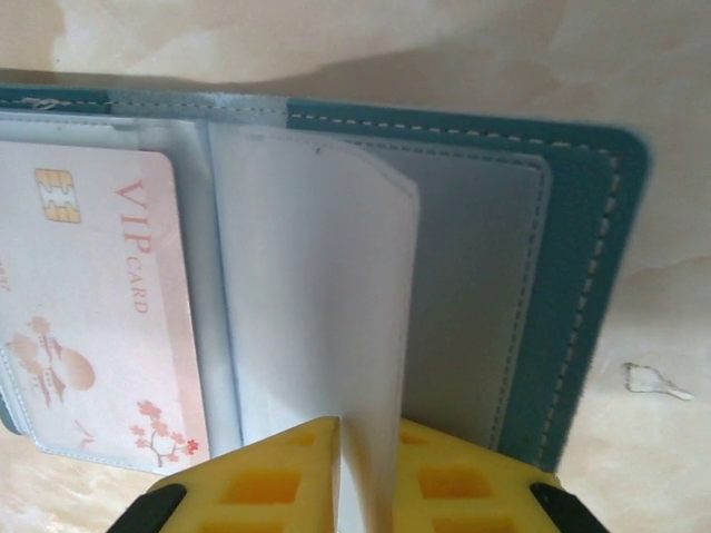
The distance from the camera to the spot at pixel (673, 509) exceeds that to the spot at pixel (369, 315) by 2.4 cm.
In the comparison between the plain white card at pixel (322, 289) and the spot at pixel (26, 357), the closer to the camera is the plain white card at pixel (322, 289).
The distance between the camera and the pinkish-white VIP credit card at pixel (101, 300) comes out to 10.0 cm.
